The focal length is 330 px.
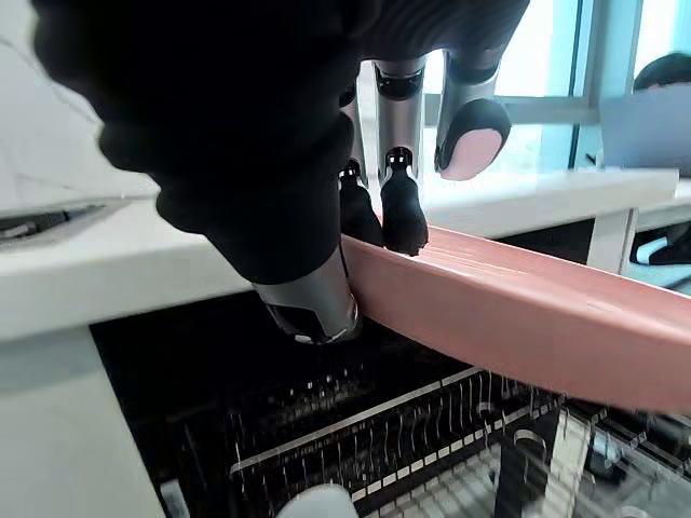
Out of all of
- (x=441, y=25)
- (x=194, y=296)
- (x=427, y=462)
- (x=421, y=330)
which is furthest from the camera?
(x=427, y=462)

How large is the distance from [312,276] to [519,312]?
1.84 inches

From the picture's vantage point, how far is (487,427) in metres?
0.422

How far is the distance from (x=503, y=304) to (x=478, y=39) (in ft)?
0.184

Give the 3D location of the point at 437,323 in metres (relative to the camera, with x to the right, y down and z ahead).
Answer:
(0.026, 0.013, 0.085)

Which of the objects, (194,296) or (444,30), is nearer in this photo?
(444,30)

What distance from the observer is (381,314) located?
0.314ft

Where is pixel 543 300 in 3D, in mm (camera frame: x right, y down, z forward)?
(44, 6, 70)

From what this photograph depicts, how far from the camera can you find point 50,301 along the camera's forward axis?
0.146 meters

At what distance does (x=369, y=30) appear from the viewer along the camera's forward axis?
0.060 metres

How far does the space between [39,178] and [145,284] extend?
630mm

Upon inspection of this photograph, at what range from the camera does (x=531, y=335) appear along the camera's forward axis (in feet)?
0.242

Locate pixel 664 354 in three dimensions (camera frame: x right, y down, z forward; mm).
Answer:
(66, 17, 66)

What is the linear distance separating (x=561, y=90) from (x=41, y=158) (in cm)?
133.2

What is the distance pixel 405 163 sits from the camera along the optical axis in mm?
133

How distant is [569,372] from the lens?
2.91 inches

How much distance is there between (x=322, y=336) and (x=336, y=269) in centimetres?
2.5

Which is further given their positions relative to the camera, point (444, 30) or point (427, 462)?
point (427, 462)

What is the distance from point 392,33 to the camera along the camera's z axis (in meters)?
0.063

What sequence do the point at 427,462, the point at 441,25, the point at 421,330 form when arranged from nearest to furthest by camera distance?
the point at 441,25
the point at 421,330
the point at 427,462

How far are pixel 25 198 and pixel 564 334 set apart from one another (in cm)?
80.4

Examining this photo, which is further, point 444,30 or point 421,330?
point 421,330

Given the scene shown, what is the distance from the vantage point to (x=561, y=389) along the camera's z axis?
0.077 m
